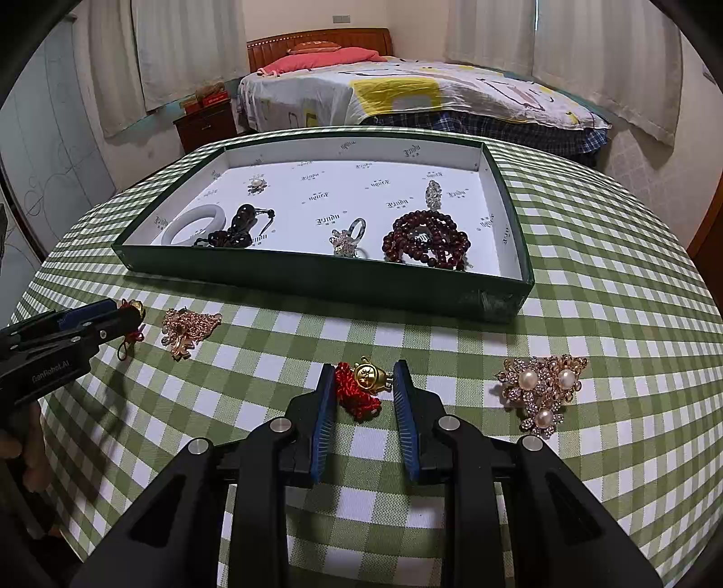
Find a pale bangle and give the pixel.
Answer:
(199, 222)

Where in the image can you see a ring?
[348, 238]

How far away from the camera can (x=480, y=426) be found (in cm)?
11.0

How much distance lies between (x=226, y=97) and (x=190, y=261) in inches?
86.56

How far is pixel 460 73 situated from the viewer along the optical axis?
75.7 centimetres

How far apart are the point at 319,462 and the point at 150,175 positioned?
2.822 metres

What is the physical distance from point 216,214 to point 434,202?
195 millimetres

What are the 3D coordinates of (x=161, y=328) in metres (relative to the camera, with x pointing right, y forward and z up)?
(-0.142, 0.155, -0.018)

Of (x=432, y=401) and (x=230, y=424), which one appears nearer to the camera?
(x=432, y=401)

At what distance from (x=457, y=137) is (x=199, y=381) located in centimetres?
49.3

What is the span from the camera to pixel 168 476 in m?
0.049

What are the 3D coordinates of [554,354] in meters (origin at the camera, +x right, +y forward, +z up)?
(0.106, 0.128, -0.029)

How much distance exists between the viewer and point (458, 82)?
19.82 inches

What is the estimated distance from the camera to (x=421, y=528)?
3.27 inches

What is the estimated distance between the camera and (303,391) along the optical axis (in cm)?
12.7

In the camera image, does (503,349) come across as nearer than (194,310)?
Yes

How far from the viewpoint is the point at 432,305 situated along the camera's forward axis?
14.3cm

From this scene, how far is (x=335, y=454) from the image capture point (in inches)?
4.20

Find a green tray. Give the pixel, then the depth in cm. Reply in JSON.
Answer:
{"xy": [316, 276], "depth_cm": 14.3}
